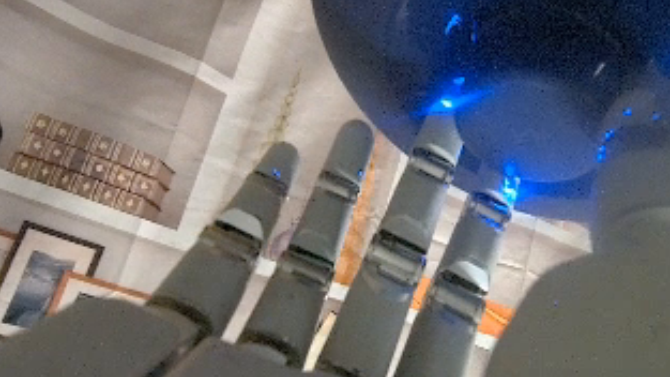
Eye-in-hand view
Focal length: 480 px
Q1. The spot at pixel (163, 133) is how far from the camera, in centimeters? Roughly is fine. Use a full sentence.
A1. Relative to the camera, the spot at pixel (163, 133) sits at a depth of 53 centimeters.

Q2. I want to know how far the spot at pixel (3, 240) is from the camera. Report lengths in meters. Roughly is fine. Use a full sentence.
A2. The distance between the lens and the spot at pixel (3, 240) is 0.48 meters.

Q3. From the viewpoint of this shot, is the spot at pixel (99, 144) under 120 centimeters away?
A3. yes

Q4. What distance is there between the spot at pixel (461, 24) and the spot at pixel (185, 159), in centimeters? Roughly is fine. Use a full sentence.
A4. In the real scene, the spot at pixel (461, 24) and the spot at pixel (185, 159) are separated by 45 centimeters, point to point.

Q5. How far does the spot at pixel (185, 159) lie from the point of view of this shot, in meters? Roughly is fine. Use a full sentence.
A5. Looking through the camera, the spot at pixel (185, 159) is about 0.53 meters away.

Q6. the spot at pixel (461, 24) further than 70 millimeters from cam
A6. yes

